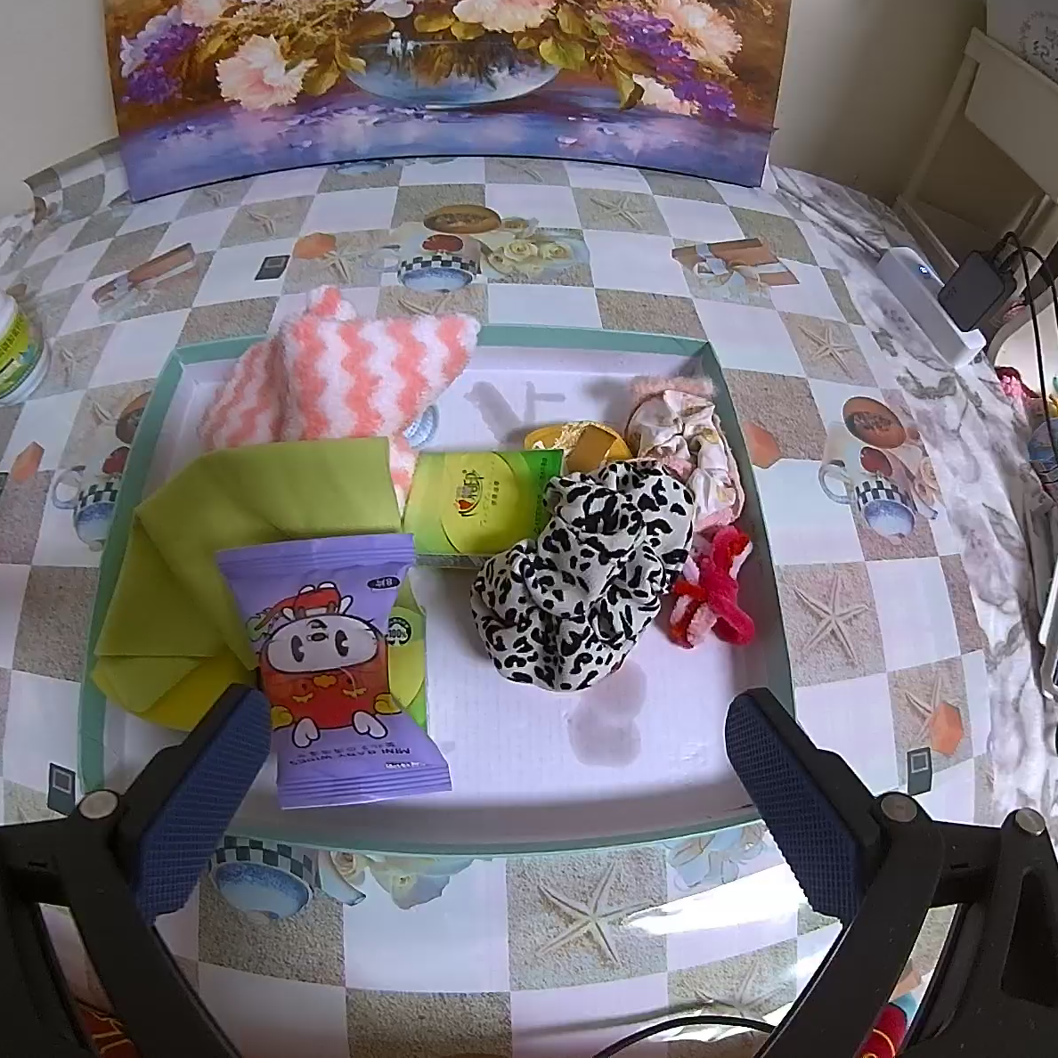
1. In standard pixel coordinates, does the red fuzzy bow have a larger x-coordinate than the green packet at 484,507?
yes
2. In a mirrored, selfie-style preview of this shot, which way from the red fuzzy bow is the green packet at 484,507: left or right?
right
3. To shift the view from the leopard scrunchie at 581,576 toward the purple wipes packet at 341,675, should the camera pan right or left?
left
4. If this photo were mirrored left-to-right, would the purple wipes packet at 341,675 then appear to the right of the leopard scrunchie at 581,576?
yes
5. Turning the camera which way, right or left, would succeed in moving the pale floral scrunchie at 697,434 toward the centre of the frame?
right
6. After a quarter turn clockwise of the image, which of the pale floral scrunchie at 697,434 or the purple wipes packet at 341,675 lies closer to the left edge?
the purple wipes packet
